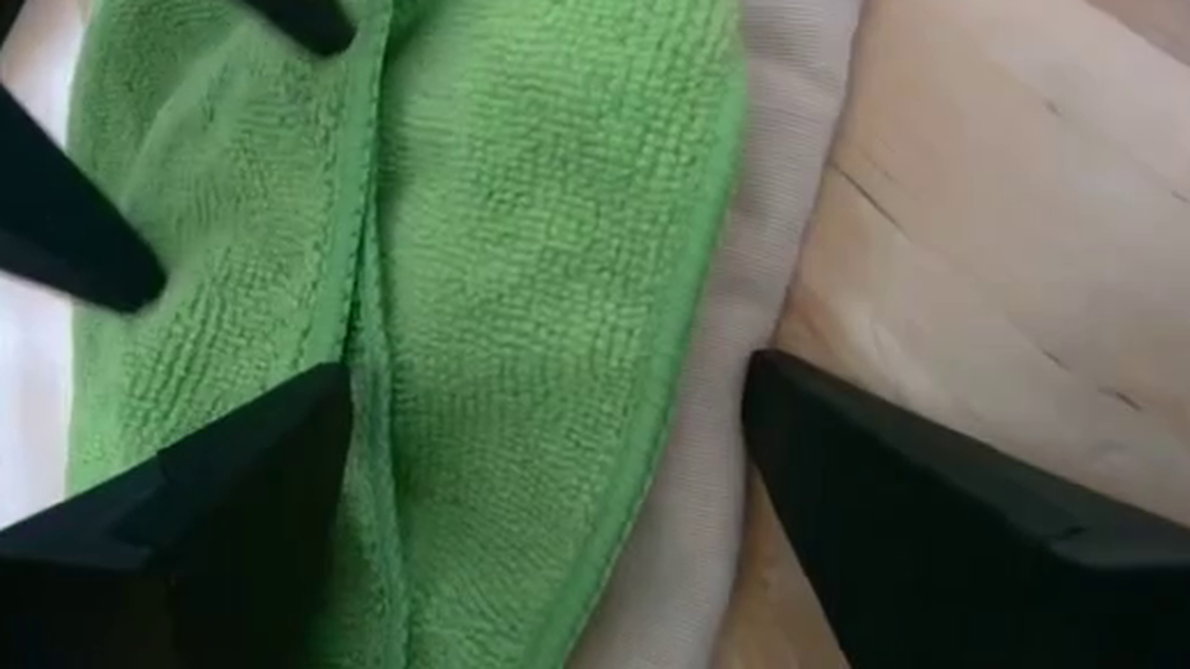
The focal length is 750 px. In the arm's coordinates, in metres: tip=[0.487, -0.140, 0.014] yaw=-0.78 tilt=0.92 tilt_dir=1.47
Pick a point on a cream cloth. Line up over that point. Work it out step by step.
Cream cloth: pixel (789, 70)
Going straight down, the gripper lands at: (564, 393)
Gap right in the image: about 0.033 m
Gap up in the image: about 0.049 m
Image right, in the arm's axes = (cos(yaw), sin(yaw)) = (cos(-0.78), sin(-0.78)) = (0.711, -0.703)
Image up, in the arm's axes = (-sin(yaw), cos(yaw)) = (0.703, 0.711)
Move = gap right * image right + gap up * image up = 0.033 * (0.711, -0.703) + 0.049 * (0.703, 0.711) = (0.058, 0.012) m
Target = tip + move = (0.487, -0.140) + (0.058, 0.012) = (0.545, -0.128) m
Length of the move = sqrt(0.058^2 + 0.012^2) = 0.059 m
Lined up before moving (within 0.02 m)? 0.059 >= 0.02, so no
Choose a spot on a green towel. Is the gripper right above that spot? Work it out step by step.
Green towel: pixel (533, 185)
Going straight down, the gripper lands at: (564, 393)
Gap right in the image: about 0.001 m
Gap up in the image: about 0.030 m
Image right, in the arm's axes = (cos(yaw), sin(yaw)) = (cos(-0.78), sin(-0.78)) = (0.711, -0.703)
Image up, in the arm's axes = (-sin(yaw), cos(yaw)) = (0.703, 0.711)
Move = gap right * image right + gap up * image up = 0.001 * (0.711, -0.703) + 0.030 * (0.703, 0.711) = (0.022, 0.021) m
Target = tip + move = (0.487, -0.140) + (0.022, 0.021) = (0.509, -0.119) m
Length of the move = sqrt(0.022^2 + 0.021^2) = 0.030 m
Lined up (within 0.02 m)? 0.030 >= 0.02, so no
